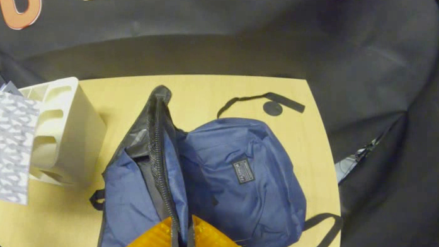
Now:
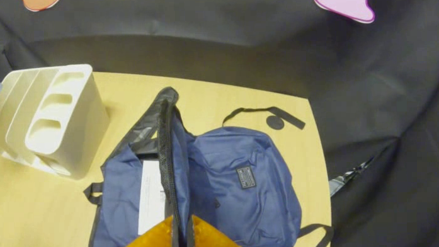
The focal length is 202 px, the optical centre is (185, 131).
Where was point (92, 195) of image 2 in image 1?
[96, 201]
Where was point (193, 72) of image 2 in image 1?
[183, 67]
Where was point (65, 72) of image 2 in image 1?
[54, 88]
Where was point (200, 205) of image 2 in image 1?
[198, 203]
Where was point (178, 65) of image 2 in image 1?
[167, 62]
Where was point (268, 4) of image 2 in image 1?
out of view
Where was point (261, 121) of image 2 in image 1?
[258, 108]
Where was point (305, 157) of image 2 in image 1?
[307, 142]
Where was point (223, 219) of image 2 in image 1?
[223, 216]
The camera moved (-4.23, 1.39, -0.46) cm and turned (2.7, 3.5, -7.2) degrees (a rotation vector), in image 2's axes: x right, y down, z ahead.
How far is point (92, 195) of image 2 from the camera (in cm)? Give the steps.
Match in image 1: (96, 201)
Lens distortion: too large to triangulate
Estimated depth ~ 38.3 cm
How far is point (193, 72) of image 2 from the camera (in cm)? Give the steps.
Match in image 1: (183, 67)
Lens distortion: too large to triangulate
Estimated depth ~ 62.4 cm
